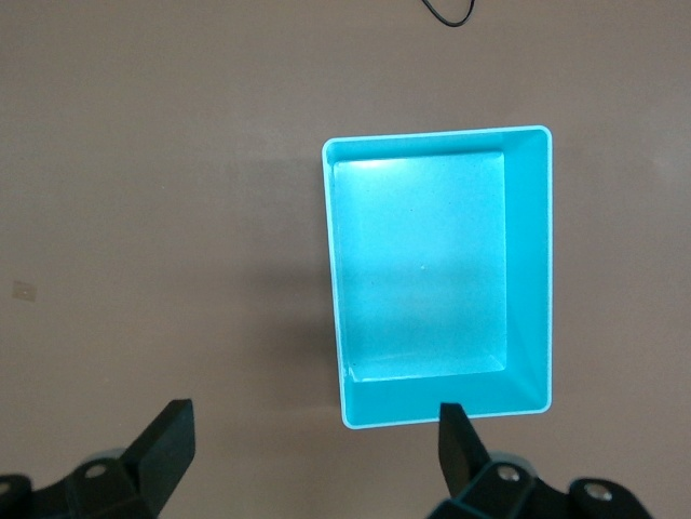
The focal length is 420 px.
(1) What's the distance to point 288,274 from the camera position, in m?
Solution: 0.55
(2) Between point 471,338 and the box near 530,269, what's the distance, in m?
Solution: 0.13
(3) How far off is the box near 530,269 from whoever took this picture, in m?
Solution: 0.49
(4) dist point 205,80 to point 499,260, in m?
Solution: 0.44
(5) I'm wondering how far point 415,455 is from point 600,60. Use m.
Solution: 0.58
